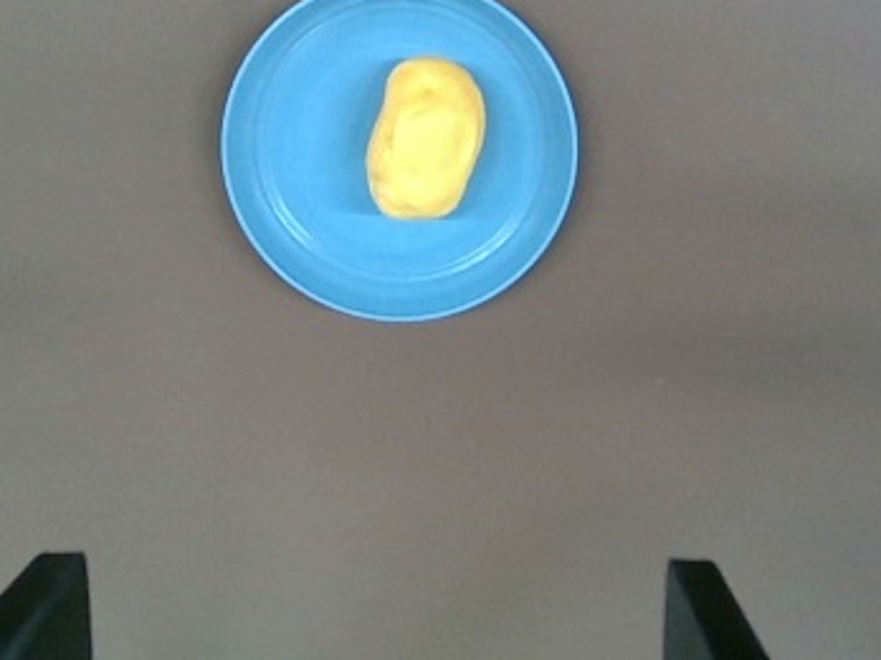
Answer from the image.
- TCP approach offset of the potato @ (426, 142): 35.6 cm
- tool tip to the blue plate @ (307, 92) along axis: 40.0 cm
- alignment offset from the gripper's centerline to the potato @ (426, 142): right 0.1 cm, up 6.1 cm
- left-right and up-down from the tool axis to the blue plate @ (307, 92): left 6.6 cm, up 8.8 cm
